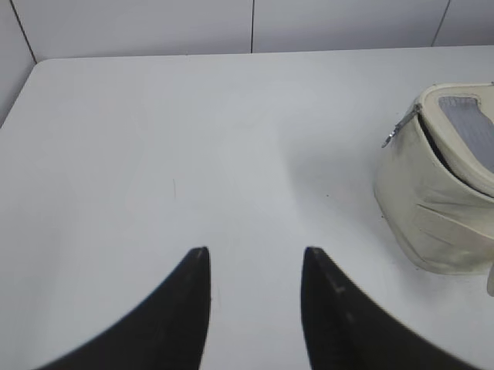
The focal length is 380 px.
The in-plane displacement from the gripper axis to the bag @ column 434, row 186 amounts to 16 centimeters right and 6 centimeters down.
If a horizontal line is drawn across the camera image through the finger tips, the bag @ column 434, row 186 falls above it.
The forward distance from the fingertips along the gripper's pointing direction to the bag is 22 centimeters.
